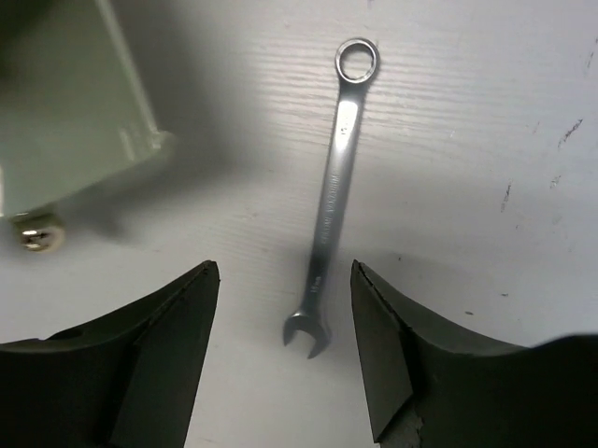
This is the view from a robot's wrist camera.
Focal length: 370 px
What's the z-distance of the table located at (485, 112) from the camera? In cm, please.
about 18.9 cm
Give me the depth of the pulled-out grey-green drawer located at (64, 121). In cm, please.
about 24.1 cm
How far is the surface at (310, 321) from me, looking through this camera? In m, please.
about 0.235 m
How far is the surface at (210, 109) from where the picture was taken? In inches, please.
about 8.6 in
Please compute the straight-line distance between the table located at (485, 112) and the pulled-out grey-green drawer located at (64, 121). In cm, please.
about 25.9 cm
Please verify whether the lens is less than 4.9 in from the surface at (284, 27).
no
